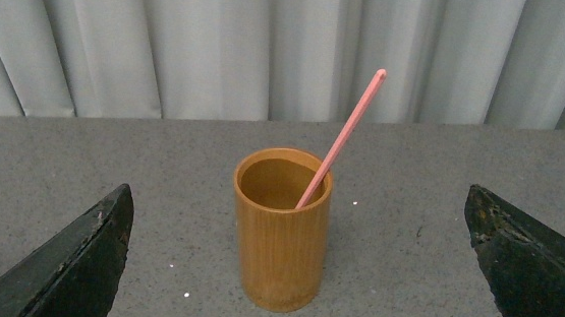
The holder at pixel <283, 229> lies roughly 0.228 m from the fingertips.
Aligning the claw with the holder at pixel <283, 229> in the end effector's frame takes 0.011 m right and 0.172 m down.
